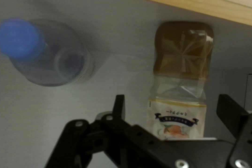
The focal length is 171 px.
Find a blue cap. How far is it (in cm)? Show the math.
Pixel: (20, 38)
Endpoints: (16, 59), (23, 20)
Apparent span = sqrt((23 - 16)**2 + (59 - 20)**2) = 40 px
True span ~ 3.0 cm
Depth = focal length * true span / apparent span = 171 * 3.0 / 40 = 12.8 cm
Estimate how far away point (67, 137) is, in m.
0.09
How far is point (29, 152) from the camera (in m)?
0.36
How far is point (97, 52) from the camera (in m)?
0.38
